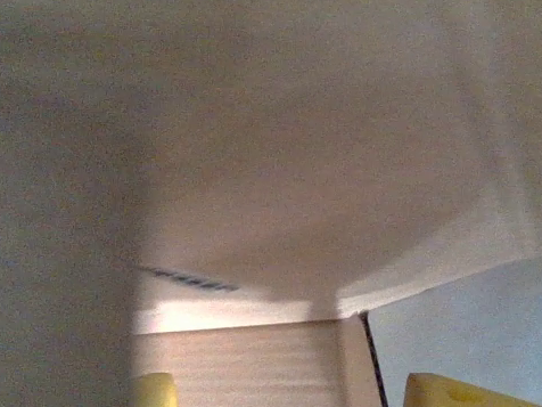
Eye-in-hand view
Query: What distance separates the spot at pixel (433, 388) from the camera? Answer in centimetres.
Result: Approx. 7.9 cm.
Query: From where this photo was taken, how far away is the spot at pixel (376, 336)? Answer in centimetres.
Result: Approx. 12.8 cm.
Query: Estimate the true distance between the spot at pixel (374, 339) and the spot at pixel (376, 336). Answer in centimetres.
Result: Approx. 0.1 cm.
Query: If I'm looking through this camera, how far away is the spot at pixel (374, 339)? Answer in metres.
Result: Approx. 0.128 m.
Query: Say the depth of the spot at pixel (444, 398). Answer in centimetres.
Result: Approx. 7.5 cm.
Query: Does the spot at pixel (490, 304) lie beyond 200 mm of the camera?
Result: No.
